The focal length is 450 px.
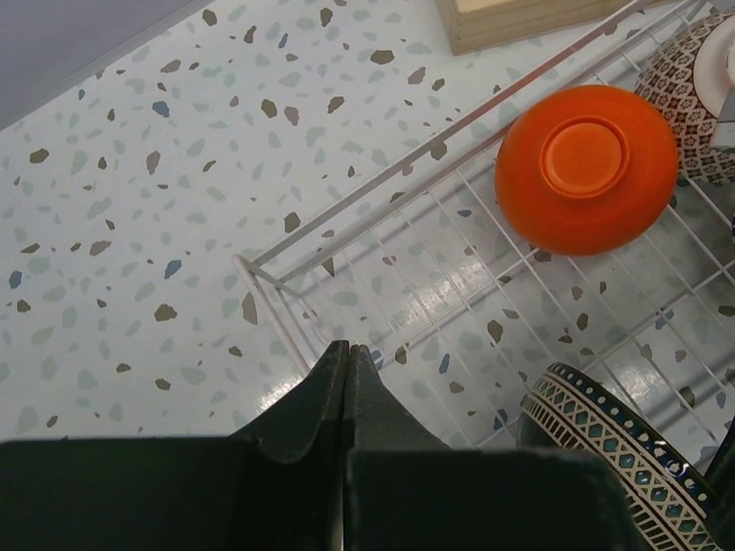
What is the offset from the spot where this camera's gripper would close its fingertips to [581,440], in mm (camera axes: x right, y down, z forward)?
(102, 49, 54)

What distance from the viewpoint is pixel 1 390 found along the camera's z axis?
374 mm

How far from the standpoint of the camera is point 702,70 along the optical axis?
26.9cm

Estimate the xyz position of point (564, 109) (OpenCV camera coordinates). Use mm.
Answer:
(113, -101, 266)

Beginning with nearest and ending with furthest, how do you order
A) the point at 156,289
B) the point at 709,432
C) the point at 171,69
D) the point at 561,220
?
1. the point at 561,220
2. the point at 709,432
3. the point at 156,289
4. the point at 171,69

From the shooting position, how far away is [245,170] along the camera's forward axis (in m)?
0.394

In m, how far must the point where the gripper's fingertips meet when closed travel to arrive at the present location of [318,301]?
0.221

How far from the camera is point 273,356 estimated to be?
0.361 m

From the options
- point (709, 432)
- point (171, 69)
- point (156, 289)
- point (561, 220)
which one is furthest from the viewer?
point (171, 69)

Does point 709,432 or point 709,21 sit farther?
point 709,432

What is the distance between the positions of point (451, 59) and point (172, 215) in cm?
28.4

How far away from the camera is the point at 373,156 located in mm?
386

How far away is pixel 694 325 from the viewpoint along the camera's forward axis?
338 mm

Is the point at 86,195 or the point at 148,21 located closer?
the point at 86,195

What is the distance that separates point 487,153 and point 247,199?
0.210 meters

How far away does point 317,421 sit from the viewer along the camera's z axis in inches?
3.31

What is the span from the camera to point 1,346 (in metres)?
0.381

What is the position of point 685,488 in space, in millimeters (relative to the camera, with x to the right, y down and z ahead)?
(127, 85, 181)

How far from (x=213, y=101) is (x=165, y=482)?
0.440 metres

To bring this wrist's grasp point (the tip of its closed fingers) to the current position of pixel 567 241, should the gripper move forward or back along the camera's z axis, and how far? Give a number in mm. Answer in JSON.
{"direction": "forward", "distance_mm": 134}

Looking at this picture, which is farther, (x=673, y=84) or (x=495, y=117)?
(x=495, y=117)

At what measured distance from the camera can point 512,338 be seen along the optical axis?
1.142 ft

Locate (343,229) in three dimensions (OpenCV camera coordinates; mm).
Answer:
(-26, -42, 376)

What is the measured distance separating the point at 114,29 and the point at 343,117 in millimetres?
253

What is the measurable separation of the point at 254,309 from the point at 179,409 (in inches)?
3.91

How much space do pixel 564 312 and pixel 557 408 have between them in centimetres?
14.7

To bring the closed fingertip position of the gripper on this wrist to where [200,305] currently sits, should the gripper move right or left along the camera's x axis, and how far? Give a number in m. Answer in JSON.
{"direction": "left", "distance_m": 0.138}
